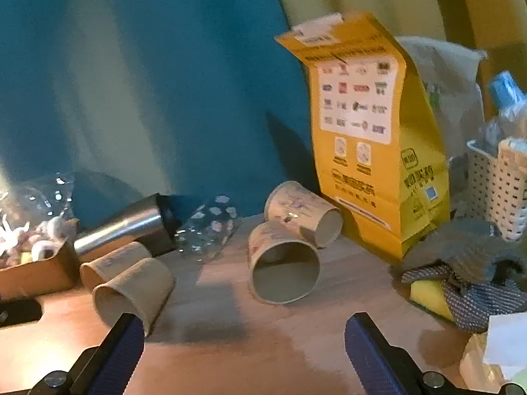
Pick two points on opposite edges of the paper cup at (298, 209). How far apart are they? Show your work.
Actual size: about 10.4 cm
Opposite edges: (270, 195), (340, 232)
Apparent size = sqrt((340 - 270)^2 + (232 - 195)^2) = 79 px
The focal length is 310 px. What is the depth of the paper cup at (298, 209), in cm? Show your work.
Depth = focal length * actual size / apparent size = 310 * 10.4 / 79 = 40.8 cm
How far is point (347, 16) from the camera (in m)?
0.19
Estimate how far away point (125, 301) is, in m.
0.34
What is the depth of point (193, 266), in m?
0.42
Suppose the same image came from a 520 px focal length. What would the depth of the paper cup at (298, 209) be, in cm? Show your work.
Depth = focal length * actual size / apparent size = 520 * 10.4 / 79 = 68.5 cm
